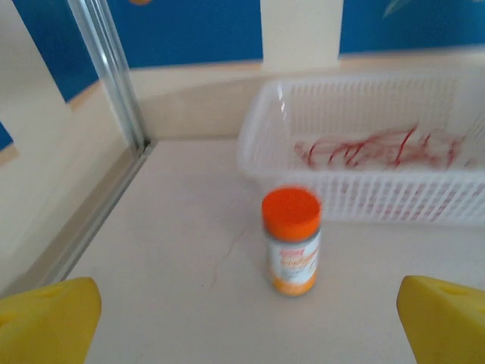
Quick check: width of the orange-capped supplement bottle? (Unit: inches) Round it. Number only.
2
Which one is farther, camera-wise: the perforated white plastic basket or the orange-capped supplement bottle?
perforated white plastic basket
